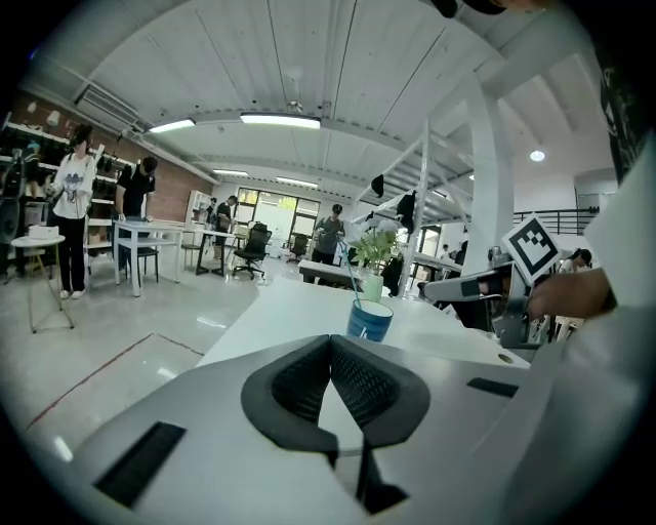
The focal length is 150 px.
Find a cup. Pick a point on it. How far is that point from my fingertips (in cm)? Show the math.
Where the fingertips would meet: at (339, 333), depth ~ 11.0 cm
Cup: at (369, 320), depth ~ 26.0 cm
Forward = object depth - fingertip depth = 26.0 - 11.0 = 15.0 cm
Right of the fingertips ~ 6.4 cm
Down from the fingertips ~ 5.0 cm
Total distance = sqrt(forward**2 + right**2 + down**2) = sqrt(15.0**2 + 6.4**2 + 5.0**2) = 17.1 cm
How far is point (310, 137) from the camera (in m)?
2.87
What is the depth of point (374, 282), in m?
0.48
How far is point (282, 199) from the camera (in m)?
4.77
